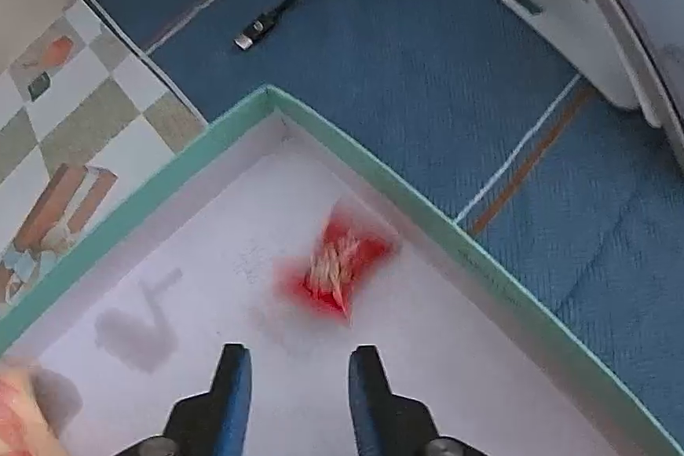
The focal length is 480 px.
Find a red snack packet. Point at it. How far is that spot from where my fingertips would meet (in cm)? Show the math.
Where the fingertips would meet: at (297, 364), depth ≈ 12.9 cm
Red snack packet: at (352, 246), depth ≈ 17.6 cm
Ahead = object depth - fingertip depth = 17.6 - 12.9 = 4.7 cm
Right of the fingertips ≈ 2.1 cm
Down from the fingertips ≈ -3.1 cm
Distance = √(ahead² + right² + down²) = √(4.7² + 2.1² + (-3.1)²) = 6.0 cm
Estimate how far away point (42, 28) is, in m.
0.355
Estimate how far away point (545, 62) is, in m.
0.188
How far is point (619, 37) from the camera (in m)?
0.138
